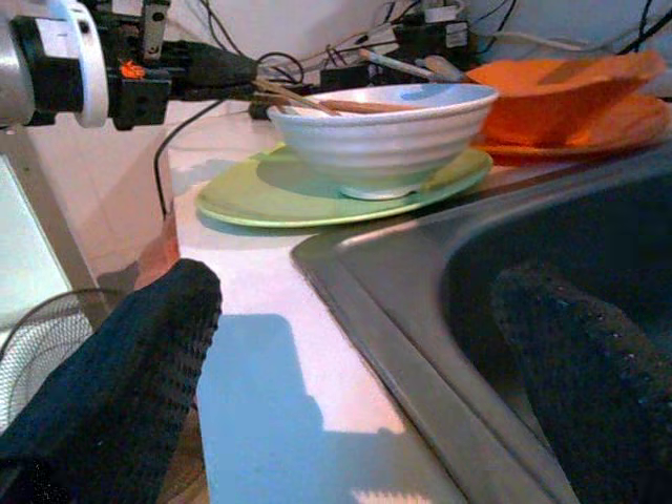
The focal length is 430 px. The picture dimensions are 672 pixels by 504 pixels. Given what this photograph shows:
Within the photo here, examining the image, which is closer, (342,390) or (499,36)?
(342,390)

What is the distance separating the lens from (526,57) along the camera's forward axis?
62.2cm

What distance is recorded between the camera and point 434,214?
27.8 centimetres

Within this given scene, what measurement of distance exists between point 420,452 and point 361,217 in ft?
0.518

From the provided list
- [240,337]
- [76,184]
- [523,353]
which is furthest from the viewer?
[76,184]

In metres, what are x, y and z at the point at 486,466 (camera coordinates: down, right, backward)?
(0.061, 0.041, -0.115)

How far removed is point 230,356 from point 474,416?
0.103 meters

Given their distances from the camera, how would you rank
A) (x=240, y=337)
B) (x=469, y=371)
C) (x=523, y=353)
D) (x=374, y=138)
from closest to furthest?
1. (x=523, y=353)
2. (x=469, y=371)
3. (x=240, y=337)
4. (x=374, y=138)

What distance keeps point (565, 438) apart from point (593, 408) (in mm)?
11

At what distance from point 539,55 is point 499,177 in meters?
0.386

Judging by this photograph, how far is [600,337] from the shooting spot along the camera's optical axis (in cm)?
6.7

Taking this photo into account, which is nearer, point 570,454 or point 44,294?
point 570,454

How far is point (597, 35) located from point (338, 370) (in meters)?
0.564

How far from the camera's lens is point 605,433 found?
0.064 meters

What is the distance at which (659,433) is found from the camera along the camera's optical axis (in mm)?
55

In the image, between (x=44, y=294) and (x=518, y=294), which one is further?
(x=44, y=294)

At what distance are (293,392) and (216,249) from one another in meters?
0.149

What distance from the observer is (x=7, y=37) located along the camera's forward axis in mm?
214

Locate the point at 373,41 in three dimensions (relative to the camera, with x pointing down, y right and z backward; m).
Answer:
(-0.361, 0.062, -0.739)

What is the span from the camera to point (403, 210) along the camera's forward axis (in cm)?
26.5

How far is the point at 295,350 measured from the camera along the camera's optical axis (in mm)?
179

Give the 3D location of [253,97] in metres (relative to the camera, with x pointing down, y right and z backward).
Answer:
(-0.109, -0.062, -0.306)

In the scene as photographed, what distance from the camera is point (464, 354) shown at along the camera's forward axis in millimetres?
163
